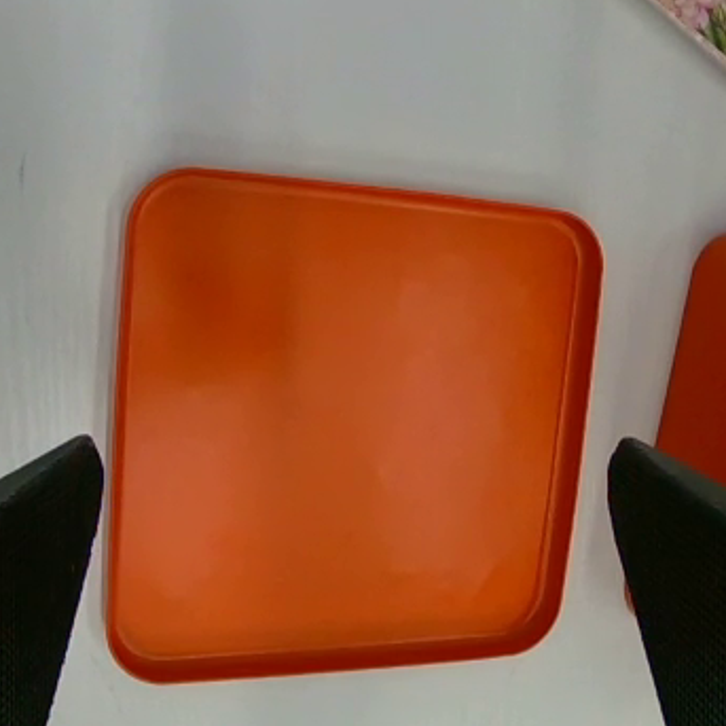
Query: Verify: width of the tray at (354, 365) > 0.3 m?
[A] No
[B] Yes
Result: A
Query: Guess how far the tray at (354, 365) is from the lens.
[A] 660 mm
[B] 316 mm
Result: B
